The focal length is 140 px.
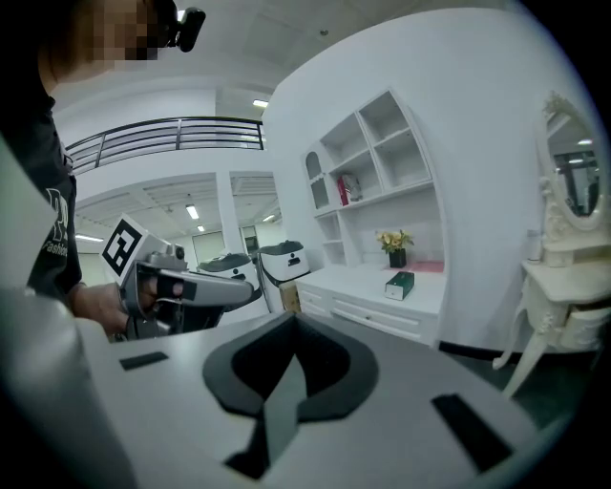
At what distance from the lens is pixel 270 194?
142.49 inches

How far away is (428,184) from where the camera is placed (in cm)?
60.5

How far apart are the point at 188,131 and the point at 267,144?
57.80 inches

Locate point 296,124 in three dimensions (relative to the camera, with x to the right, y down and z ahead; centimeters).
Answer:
(-3.9, -158.3, 160.4)

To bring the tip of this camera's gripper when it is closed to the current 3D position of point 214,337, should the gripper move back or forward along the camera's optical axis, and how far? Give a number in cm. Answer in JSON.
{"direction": "back", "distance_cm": 3.9}

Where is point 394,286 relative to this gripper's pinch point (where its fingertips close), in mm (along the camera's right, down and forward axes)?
(428, 134, 452)

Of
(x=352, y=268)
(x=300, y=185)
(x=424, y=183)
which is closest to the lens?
(x=424, y=183)

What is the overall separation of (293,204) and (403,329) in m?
1.867

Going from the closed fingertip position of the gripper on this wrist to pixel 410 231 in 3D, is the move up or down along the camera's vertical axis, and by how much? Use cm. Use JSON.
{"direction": "up", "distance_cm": 14.2}

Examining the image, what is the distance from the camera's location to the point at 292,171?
74.22 inches

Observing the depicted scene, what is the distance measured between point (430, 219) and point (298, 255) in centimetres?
131.9

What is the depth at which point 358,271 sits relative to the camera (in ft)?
3.448

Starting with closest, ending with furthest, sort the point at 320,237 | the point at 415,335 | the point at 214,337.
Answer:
1. the point at 214,337
2. the point at 415,335
3. the point at 320,237

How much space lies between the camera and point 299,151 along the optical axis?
1686mm

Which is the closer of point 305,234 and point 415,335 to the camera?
point 415,335

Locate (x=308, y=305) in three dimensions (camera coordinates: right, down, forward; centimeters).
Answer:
(7.5, 49.1, 110.1)

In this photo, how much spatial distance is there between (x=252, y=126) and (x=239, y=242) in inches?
94.06

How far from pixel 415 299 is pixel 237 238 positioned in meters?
2.116

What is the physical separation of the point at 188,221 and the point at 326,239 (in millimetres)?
4172

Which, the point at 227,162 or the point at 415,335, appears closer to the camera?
the point at 415,335

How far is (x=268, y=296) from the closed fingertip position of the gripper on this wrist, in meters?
1.694

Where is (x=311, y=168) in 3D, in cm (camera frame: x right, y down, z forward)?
(11.4, -70.0, 125.4)

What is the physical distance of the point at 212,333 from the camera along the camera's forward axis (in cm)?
7.1

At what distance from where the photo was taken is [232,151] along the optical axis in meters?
2.010

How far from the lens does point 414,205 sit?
2.773 ft

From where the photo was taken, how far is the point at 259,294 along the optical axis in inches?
58.85

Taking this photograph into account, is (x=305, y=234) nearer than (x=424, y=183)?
No
